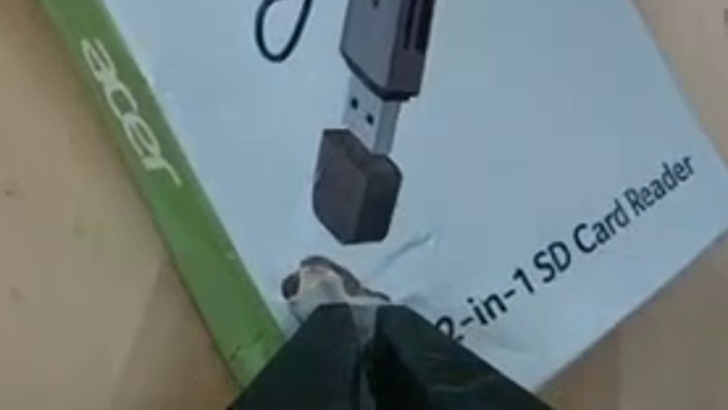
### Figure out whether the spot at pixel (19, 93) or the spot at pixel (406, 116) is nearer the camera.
the spot at pixel (19, 93)

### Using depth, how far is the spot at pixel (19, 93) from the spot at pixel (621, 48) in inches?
3.5 inches

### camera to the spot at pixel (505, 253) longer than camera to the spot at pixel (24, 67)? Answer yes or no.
yes

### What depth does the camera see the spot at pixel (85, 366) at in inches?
3.4 inches

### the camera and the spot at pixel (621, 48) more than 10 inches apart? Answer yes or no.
no

